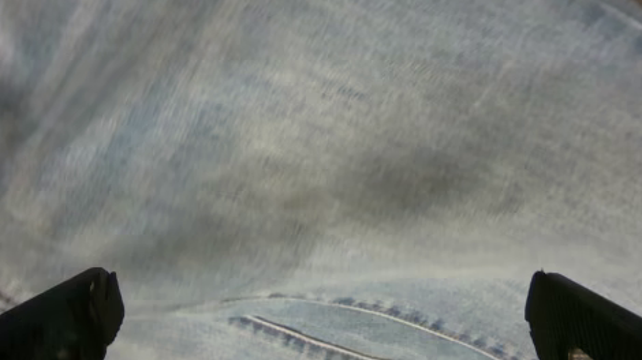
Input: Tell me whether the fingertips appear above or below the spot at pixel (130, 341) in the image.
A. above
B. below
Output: A. above
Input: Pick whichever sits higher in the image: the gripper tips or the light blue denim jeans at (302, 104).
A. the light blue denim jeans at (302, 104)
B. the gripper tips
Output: A. the light blue denim jeans at (302, 104)
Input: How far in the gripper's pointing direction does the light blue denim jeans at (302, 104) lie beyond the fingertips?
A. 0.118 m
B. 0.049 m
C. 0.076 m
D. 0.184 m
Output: A. 0.118 m
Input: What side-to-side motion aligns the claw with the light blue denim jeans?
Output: Left: 0.010 m.
